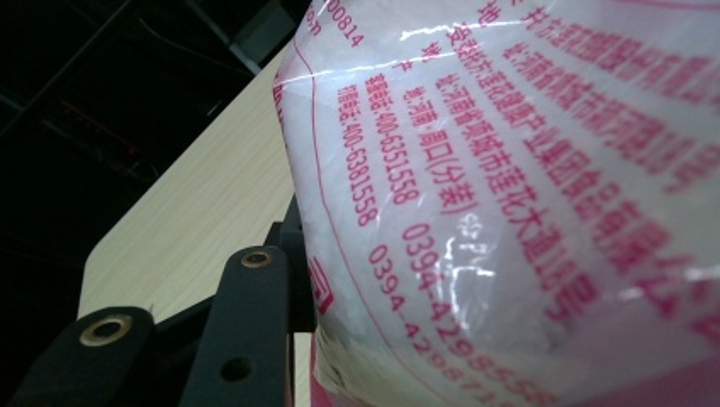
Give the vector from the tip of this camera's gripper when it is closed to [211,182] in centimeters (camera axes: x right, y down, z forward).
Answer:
(-16.8, -2.5, 28.0)

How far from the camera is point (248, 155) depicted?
0.377 meters

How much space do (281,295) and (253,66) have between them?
1.695 m

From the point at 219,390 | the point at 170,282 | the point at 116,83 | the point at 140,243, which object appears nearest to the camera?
the point at 219,390

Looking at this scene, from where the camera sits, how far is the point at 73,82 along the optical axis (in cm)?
125.1

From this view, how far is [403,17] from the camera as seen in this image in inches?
3.85

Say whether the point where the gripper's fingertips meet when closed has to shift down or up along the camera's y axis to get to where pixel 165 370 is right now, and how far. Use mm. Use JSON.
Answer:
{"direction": "down", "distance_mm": 28}

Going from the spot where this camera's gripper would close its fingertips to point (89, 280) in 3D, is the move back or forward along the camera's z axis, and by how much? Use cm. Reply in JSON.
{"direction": "forward", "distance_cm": 32.7}

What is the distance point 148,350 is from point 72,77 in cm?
153.0

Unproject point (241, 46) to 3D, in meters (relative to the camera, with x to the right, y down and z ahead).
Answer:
(-0.499, -0.665, 1.549)

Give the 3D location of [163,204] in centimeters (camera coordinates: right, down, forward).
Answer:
(-23.1, 0.1, 43.1)

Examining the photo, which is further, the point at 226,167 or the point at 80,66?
the point at 80,66

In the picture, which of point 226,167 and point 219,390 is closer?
point 219,390

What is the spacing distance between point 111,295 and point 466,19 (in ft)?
1.431

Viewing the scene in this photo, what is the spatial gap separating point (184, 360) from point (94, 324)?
1.6cm

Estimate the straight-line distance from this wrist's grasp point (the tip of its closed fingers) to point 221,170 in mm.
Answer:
324

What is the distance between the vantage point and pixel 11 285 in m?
1.116

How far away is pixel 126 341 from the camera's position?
2.38 inches

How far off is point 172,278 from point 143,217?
0.502 feet

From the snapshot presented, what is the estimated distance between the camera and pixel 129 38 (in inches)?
51.36

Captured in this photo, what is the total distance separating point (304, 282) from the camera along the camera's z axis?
0.089 metres

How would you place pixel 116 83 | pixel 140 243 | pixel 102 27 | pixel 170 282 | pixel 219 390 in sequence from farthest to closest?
pixel 116 83 → pixel 102 27 → pixel 140 243 → pixel 170 282 → pixel 219 390

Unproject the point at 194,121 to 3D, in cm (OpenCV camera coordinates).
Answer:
(-71.2, -35.6, 157.9)

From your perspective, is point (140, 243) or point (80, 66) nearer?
point (140, 243)

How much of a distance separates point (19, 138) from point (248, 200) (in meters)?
1.240

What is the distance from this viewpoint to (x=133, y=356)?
0.058 metres

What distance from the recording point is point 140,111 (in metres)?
1.562
